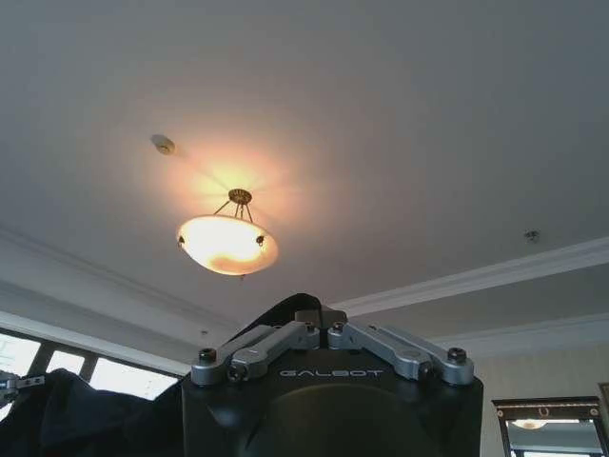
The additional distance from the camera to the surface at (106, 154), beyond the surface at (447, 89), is 54 centimeters.
